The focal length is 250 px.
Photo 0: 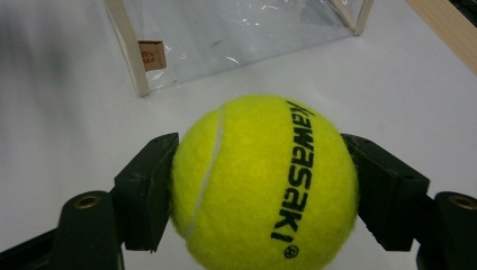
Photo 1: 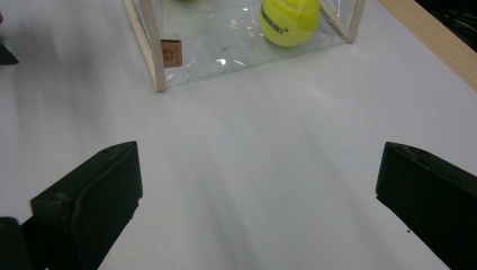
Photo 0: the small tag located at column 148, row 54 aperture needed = 18mm
